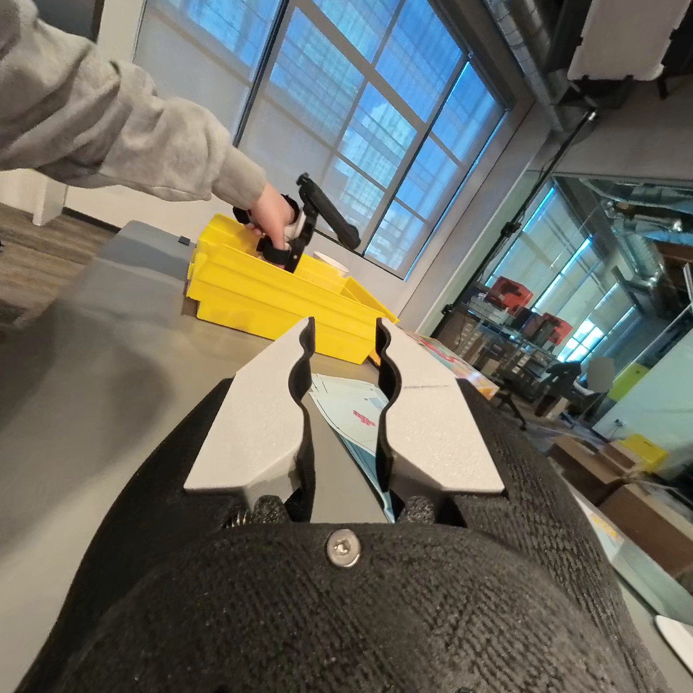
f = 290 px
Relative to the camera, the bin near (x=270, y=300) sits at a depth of 37.5 cm.
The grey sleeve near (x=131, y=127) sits 31.2 cm from the camera.
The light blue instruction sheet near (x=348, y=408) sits 35.8 cm from the camera.
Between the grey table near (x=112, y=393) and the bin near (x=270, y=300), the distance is 20.1 cm.
